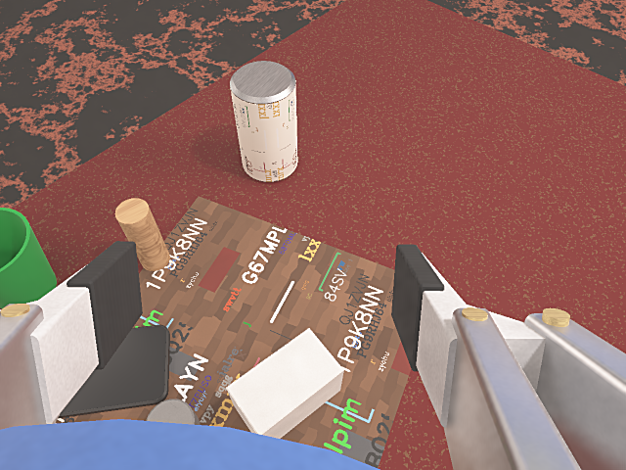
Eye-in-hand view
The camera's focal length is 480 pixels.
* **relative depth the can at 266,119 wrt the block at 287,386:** 10.9 centimetres
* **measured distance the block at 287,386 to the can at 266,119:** 25.7 centimetres
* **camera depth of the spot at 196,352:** 43.7 centimetres
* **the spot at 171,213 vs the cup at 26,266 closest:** the cup at 26,266
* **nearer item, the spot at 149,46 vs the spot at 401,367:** the spot at 401,367
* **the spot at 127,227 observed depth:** 42.4 centimetres
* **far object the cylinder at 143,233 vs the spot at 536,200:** the spot at 536,200
